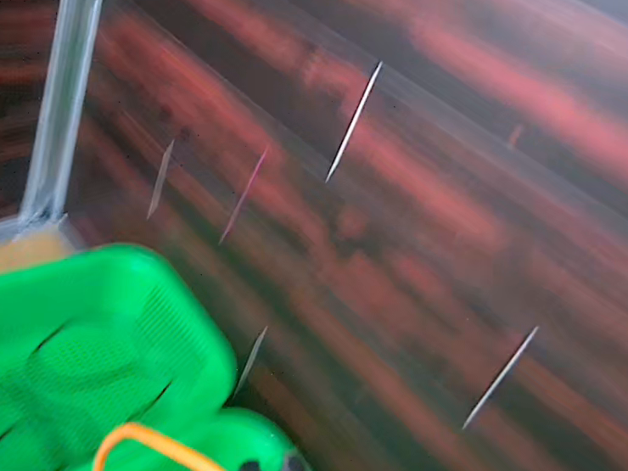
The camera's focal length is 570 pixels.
1. Report the depth value at point <30, 436>.
Around 65.1cm
2. Depth-wise, which is further back, point <450, 259> or point <272, 126>?
Point <272, 126>
3. Along the viewing direction, how far away is point <277, 204>?
Around 64.0cm
4. What's the distance from my viewpoint to point <445, 449>?
Around 59.6cm
5. Please tell me the depth of point <19, 442> as seen from the camera.
Around 64.1cm
